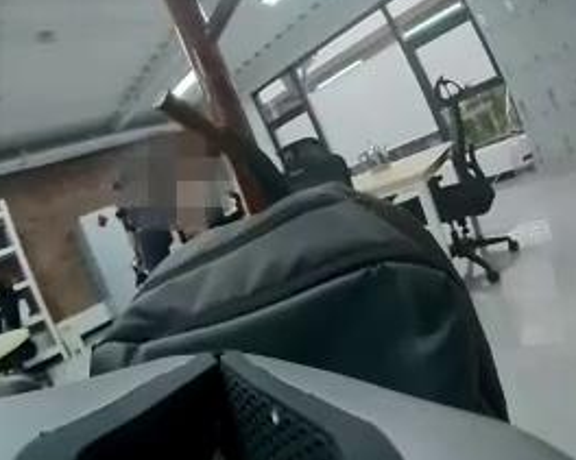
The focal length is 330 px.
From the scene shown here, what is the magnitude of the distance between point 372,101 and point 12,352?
4360 mm

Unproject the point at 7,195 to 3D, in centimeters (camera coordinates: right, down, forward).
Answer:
(-349.8, -37.9, 318.7)

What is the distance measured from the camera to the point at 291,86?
4483 millimetres

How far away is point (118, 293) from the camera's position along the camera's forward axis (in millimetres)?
3743

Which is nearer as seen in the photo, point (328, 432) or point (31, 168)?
point (328, 432)

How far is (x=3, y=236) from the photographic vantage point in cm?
300.6

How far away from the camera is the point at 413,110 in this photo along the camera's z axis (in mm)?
3829

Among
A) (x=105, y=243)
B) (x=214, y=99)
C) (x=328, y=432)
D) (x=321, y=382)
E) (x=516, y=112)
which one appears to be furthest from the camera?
(x=105, y=243)

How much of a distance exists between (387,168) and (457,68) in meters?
2.145

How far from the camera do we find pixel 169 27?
2860 millimetres

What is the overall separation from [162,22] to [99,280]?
3.172 m

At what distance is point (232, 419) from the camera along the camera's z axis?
0.100 meters

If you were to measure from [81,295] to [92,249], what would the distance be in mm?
692

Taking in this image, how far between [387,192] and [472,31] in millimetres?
2747

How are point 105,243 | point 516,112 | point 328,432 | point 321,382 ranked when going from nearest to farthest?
point 328,432 → point 321,382 → point 516,112 → point 105,243

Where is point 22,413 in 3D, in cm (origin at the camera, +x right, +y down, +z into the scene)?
(-6.5, 5.0, 6.3)

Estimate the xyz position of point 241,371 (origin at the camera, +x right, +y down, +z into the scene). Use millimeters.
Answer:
(-13, 45, 99)

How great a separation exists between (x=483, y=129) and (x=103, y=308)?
5.119 meters

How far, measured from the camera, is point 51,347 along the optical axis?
3107 millimetres

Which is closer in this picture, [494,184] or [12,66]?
[12,66]

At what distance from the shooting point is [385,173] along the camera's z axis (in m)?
2.194

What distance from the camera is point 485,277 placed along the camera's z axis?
1.954 meters
